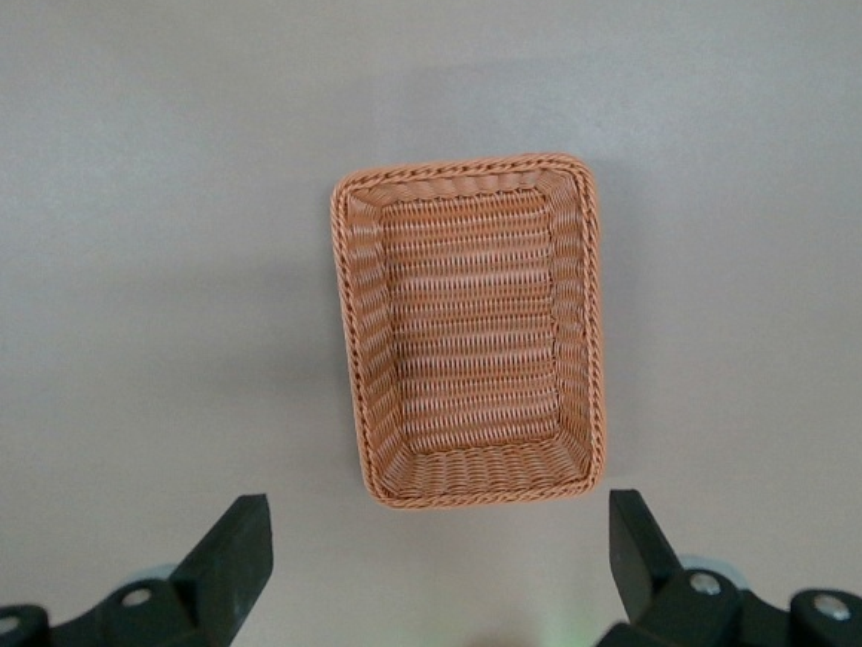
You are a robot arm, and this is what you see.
Input: Give the lateral move that would center the gripper on the basket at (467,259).
Output: right 0.1 in
